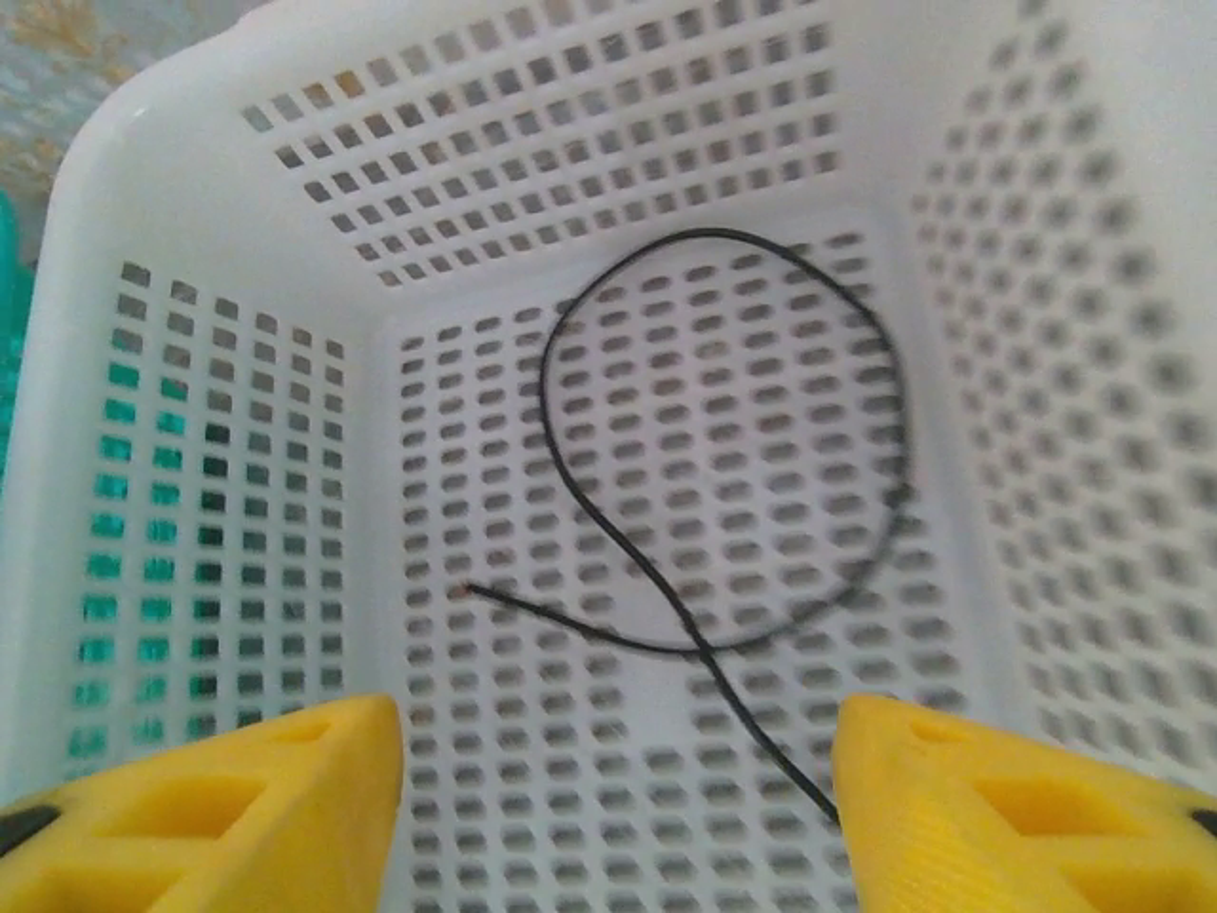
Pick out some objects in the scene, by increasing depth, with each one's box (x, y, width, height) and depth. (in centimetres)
1. teal plastic basket: [0, 192, 34, 297]; 19.9 cm
2. white plastic basket: [0, 0, 1217, 913]; 25.4 cm

